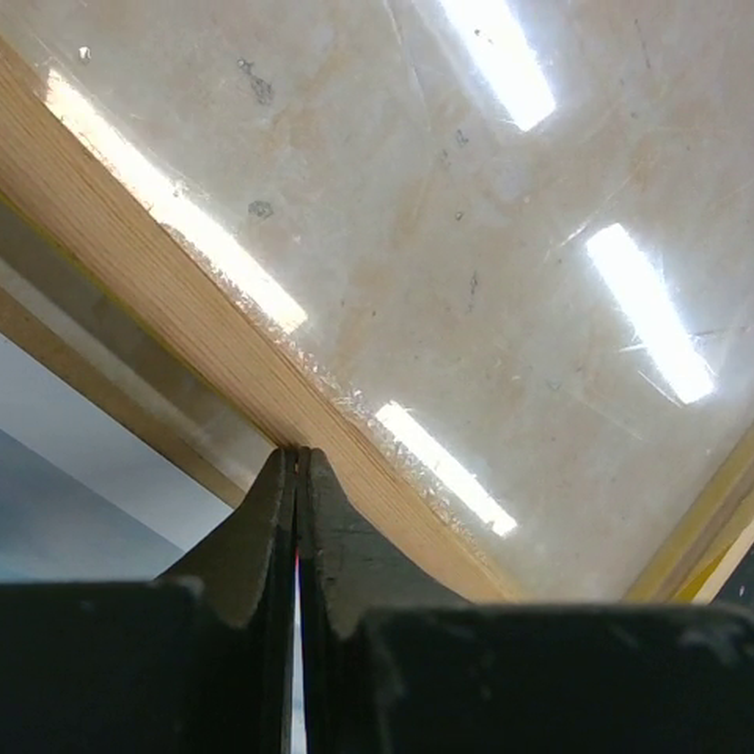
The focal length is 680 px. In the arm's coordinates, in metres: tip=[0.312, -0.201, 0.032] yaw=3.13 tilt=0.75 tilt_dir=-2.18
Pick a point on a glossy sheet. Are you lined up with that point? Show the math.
Glossy sheet: at (547, 208)
Where the gripper would land if lowered straight down: (263, 439)
Offset right in the image ≈ 0.090 m
Offset up in the image ≈ 0.054 m
Image right, in the arm's axes = (cos(yaw), sin(yaw)) = (cos(3.13), sin(3.13)) = (-1.000, 0.012)
Image up, in the arm's axes = (-sin(yaw), cos(yaw)) = (-0.012, -1.000)
Move = offset right · image right + offset up · image up = 0.090 · (-1.000, 0.012) + 0.054 · (-0.012, -1.000) = (-0.091, -0.053) m
Target = tip + move = (0.312, -0.201) + (-0.091, -0.053) = (0.221, -0.254) m
Length of the move = √((-0.091)² + (-0.053)²) = 0.105 m
Lined up (within 0.02 m)? 0.105 ≥ 0.02, so no
